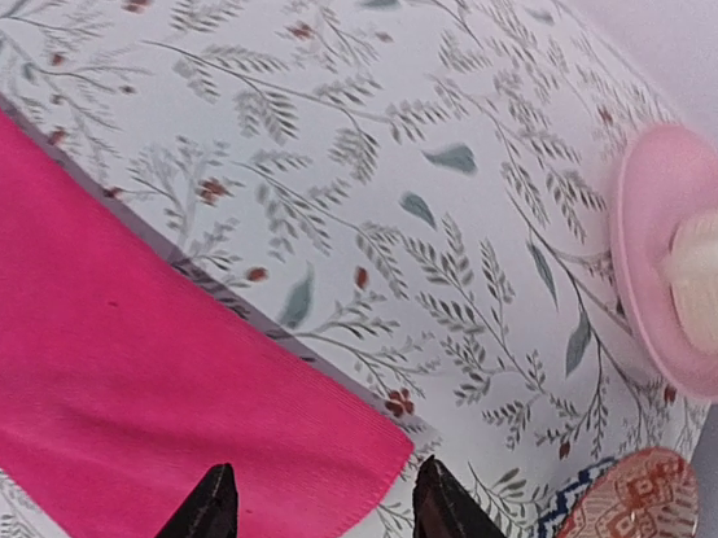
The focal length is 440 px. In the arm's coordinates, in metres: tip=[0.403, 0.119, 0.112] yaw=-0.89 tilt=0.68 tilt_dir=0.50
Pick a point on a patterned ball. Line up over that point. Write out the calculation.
Patterned ball: at (622, 519)
Spot straight below the gripper: (293, 421)
Offset right in the picture ~ 0.186 m
Offset up in the picture ~ -0.083 m
Picture right, in the arm's axes = (cos(yaw), sin(yaw)) = (cos(-0.89), sin(-0.89)) = (0.629, -0.777)
Picture up, in the arm's axes = (-sin(yaw), cos(yaw)) = (0.777, 0.629)
Move = offset right * picture right + offset up * picture up = 0.186 * (0.629, -0.777) + (-0.083) * (0.777, 0.629) = (0.053, -0.197) m
Target = tip + move = (0.403, 0.119) + (0.053, -0.197) = (0.456, -0.078) m
Length of the move = sqrt(0.053**2 + (-0.197)**2) = 0.204 m
Lined up before moving (within 0.02 m)? 0.204 >= 0.02, so no
